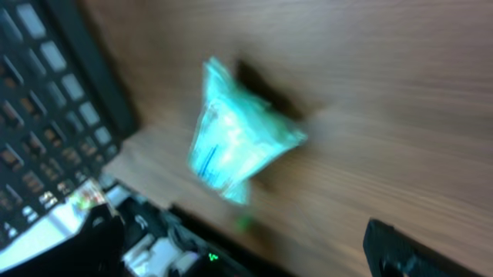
[request] What move in the gripper's own frame would carry the fingertips to the teal plastic wipes packet?
[reply] 0 millimetres to the right, 2 millimetres up and 86 millimetres forward
